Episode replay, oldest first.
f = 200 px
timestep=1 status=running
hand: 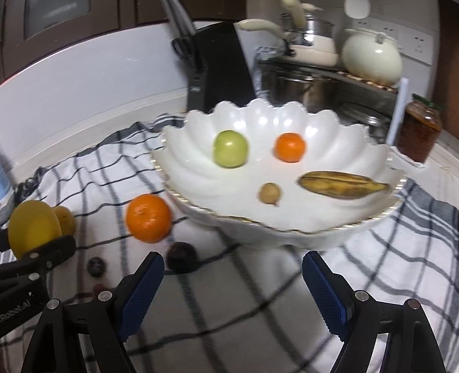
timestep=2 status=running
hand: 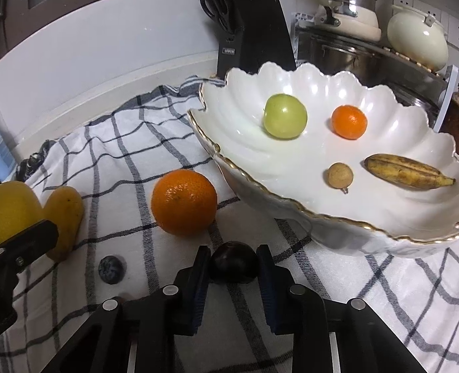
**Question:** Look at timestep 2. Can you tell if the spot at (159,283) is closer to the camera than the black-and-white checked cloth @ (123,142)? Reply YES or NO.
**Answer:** YES

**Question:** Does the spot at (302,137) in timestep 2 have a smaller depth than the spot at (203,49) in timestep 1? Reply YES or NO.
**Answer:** YES

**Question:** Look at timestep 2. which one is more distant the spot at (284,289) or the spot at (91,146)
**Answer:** The spot at (91,146)

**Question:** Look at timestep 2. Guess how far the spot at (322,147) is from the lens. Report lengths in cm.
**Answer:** 20.4 cm

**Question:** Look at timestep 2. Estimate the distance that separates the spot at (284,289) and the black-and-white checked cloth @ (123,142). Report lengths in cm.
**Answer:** 26.3 cm

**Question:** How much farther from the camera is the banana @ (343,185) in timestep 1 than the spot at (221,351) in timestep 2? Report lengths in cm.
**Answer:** 10.9 cm

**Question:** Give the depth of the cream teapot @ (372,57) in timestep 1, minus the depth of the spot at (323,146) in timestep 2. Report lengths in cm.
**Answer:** 9.1 cm

